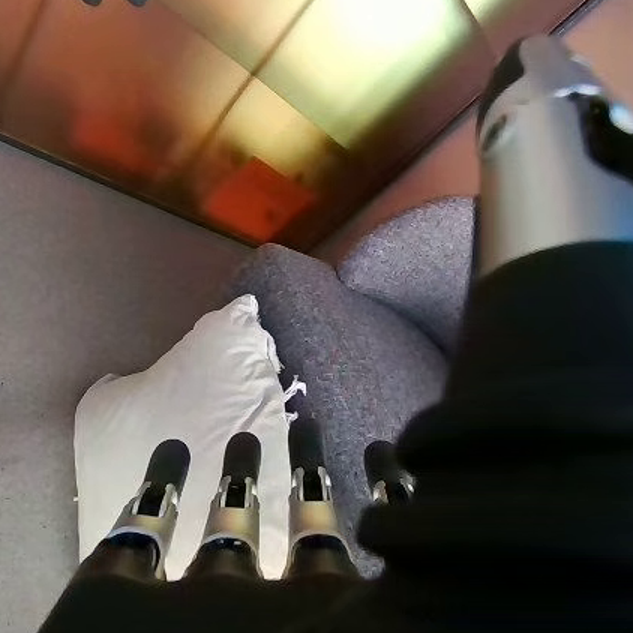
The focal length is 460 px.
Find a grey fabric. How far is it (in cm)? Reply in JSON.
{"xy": [408, 264], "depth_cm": 89.7}
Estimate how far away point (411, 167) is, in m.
1.440
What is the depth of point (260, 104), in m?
1.146
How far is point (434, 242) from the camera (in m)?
0.875
